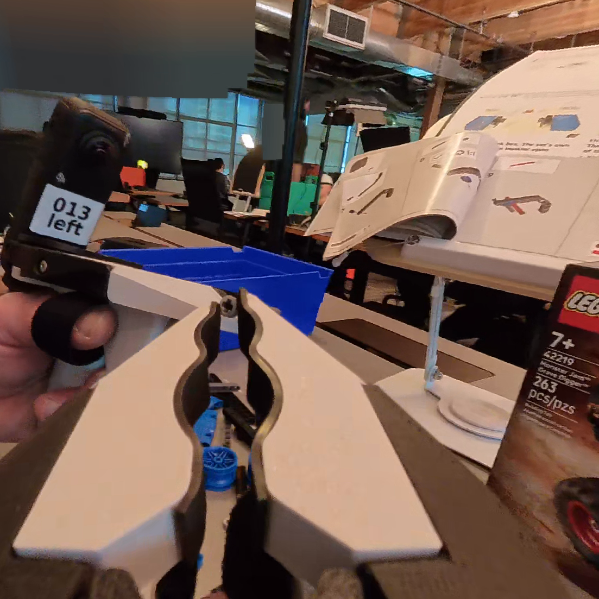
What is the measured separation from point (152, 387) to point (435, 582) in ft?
0.200

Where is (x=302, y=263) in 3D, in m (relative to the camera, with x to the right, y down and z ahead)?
(-0.002, -0.052, 0.715)

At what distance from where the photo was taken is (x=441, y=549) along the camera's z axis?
6.5 centimetres

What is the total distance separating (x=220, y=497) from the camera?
30.4 centimetres

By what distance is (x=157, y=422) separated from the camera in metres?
0.079

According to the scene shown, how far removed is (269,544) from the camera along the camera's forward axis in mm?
71

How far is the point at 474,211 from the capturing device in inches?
18.24

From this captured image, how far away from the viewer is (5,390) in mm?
216

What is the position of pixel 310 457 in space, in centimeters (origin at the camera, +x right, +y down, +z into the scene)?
(0.2, 2.9, 7.7)

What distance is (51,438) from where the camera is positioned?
0.238ft

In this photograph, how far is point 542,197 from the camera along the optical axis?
44.9cm

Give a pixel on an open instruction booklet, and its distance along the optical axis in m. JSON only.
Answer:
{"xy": [527, 190], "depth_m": 0.460}

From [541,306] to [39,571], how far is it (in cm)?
226.5
